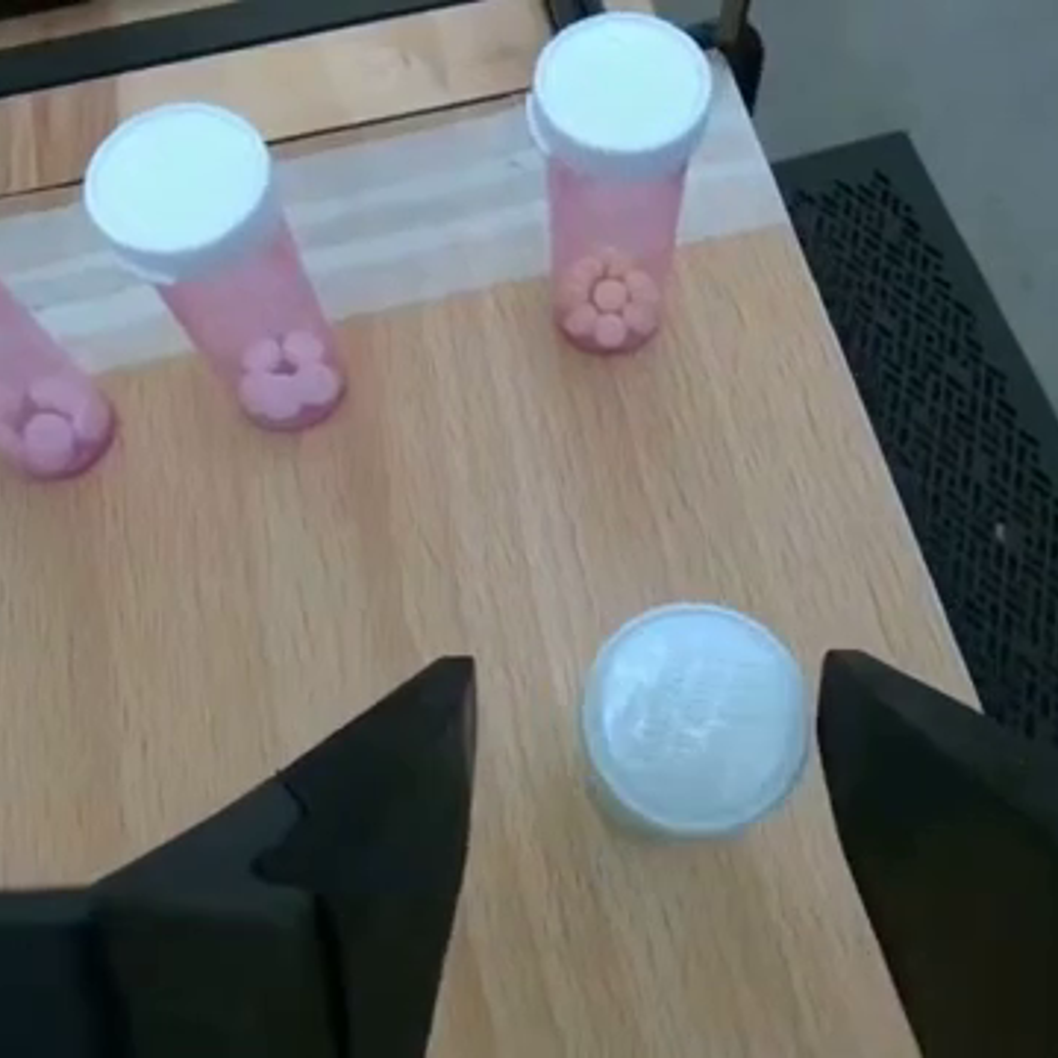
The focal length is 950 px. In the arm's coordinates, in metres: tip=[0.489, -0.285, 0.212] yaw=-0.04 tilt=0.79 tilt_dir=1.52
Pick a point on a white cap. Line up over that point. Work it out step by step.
White cap: at (697, 715)
Spot straight below the gripper: (654, 693)
Error right in the picture ≈ 0.005 m
Error up in the picture ≈ -0.003 m
Picture right, in the arm's axes = (cos(yaw), sin(yaw)) = (cos(-0.04), sin(-0.04)) = (0.999, -0.040)
Picture up, in the arm's axes = (-sin(yaw), cos(yaw)) = (0.040, 0.999)
Move = error right * picture right + error up * picture up = 0.005 * (0.999, -0.040) + (-0.003) * (0.040, 0.999) = (0.005, -0.003) m
Target = tip + move = (0.489, -0.285) + (0.005, -0.003) = (0.494, -0.288) m
Length of the move = sqrt(0.005^2 + (-0.003)^2) = 0.006 m
Lined up already (within 0.02 m)? 0.006 < 0.02, so yes
